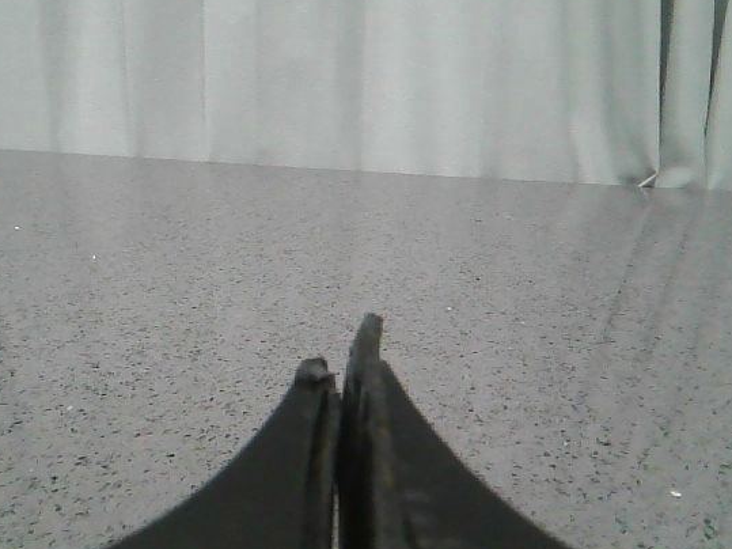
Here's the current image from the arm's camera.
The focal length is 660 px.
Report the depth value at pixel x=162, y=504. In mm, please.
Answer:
242
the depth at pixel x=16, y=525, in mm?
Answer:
229
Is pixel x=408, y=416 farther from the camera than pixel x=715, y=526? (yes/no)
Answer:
No.
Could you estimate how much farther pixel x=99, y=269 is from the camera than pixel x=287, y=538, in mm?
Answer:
390
